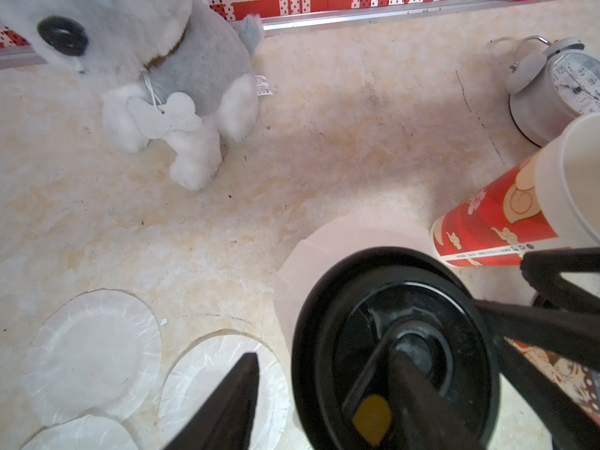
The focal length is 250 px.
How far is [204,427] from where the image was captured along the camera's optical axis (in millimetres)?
64

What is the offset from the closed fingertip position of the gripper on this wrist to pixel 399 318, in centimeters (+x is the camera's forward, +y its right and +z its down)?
(-0.2, 2.9, -1.6)

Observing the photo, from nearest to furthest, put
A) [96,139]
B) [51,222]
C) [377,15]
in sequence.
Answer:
[51,222], [96,139], [377,15]

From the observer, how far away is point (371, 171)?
312mm

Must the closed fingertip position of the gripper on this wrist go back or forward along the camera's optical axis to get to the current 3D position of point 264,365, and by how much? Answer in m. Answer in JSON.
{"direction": "forward", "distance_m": 0.165}

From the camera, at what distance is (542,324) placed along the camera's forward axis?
77 mm

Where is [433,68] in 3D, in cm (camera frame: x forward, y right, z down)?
(35.0, 19.5, -21.3)

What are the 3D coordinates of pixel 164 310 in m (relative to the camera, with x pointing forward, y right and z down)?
(0.273, -0.137, 0.082)

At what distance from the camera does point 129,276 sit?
280mm

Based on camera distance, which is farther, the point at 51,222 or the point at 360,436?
the point at 51,222

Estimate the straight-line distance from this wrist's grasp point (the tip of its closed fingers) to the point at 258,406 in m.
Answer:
0.202

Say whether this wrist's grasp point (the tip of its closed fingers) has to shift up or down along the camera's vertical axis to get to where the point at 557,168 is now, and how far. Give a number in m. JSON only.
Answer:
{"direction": "up", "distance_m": 0.080}

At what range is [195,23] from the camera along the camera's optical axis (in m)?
0.210

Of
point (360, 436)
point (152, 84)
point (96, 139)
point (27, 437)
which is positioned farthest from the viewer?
point (96, 139)

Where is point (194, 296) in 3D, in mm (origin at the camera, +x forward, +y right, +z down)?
(276, -108, 70)

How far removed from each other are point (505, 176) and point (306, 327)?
0.644 ft

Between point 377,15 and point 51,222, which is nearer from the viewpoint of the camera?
point 51,222

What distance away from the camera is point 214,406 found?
70 millimetres

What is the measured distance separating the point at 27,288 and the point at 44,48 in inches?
9.22

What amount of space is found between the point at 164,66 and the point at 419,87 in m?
0.314

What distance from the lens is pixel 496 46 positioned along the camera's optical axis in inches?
14.27

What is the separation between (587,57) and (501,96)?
9.9 cm

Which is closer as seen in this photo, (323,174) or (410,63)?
(323,174)

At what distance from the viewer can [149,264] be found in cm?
28.3

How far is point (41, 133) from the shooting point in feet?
1.033

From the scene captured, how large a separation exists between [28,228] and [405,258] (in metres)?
0.376

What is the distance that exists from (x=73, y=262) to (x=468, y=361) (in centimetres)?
35.3
